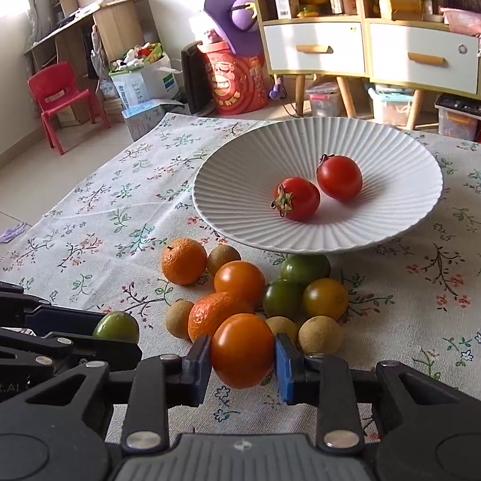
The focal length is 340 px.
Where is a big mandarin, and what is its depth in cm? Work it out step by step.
Position in the image: (210, 310)
Edges: (187, 328), (240, 297)
Apparent size = √((240 − 187)² + (328 − 297)²) = 61 px
Physical size ≈ 3.6 cm
Distance from the camera = focal length × physical size ÷ apparent size = 340 × 3.6 ÷ 61 = 20.1 cm
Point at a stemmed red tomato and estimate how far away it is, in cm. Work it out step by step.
Position in the image: (295, 194)
Edges: (275, 190), (318, 206)
Apparent size = √((318 − 275)² + (206 − 190)²) = 46 px
Physical size ≈ 3.7 cm
Distance from the camera = focal length × physical size ÷ apparent size = 340 × 3.7 ÷ 46 = 27.3 cm
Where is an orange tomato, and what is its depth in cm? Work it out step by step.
Position in the image: (243, 345)
Edges: (242, 313), (242, 388)
Apparent size = 388 − 313 = 75 px
Physical size ≈ 3.2 cm
Distance from the camera = focal length × physical size ÷ apparent size = 340 × 3.2 ÷ 75 = 14.5 cm
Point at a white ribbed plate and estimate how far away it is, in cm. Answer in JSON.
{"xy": [235, 182], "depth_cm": 29.7}
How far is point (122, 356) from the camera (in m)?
0.150
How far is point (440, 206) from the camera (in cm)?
26.0
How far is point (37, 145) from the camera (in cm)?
192.9
